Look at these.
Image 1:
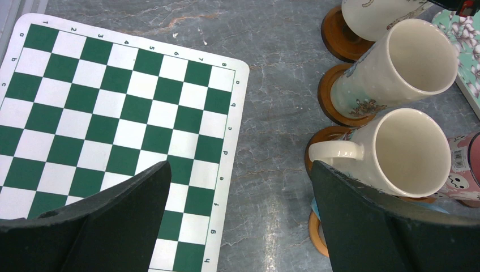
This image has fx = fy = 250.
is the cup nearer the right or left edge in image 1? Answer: Right.
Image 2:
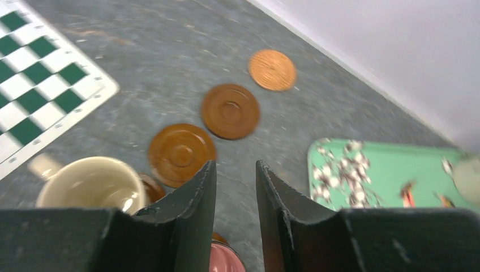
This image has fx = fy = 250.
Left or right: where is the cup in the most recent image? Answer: Left.
